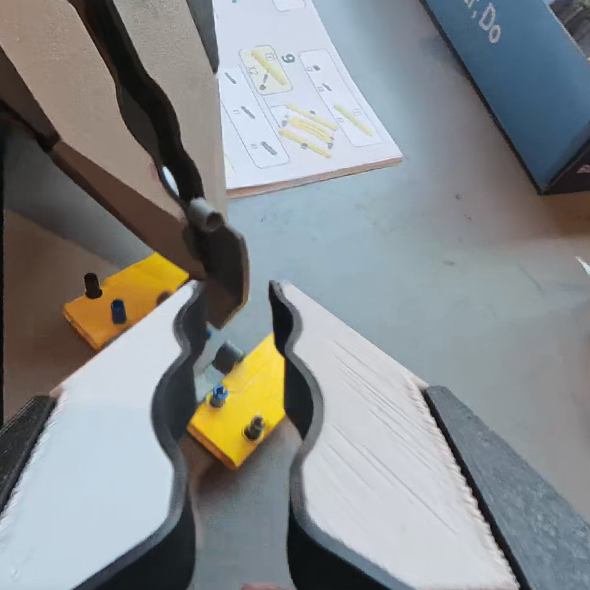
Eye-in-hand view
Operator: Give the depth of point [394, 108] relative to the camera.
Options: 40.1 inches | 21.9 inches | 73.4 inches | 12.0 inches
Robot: 12.0 inches
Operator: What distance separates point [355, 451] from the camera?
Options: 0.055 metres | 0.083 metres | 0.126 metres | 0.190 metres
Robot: 0.083 metres
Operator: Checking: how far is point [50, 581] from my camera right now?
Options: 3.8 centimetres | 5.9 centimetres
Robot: 5.9 centimetres
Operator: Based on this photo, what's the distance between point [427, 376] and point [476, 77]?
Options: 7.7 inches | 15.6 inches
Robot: 7.7 inches
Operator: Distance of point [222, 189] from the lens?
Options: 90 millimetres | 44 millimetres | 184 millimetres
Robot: 184 millimetres
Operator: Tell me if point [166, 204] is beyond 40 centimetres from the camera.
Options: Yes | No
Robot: No
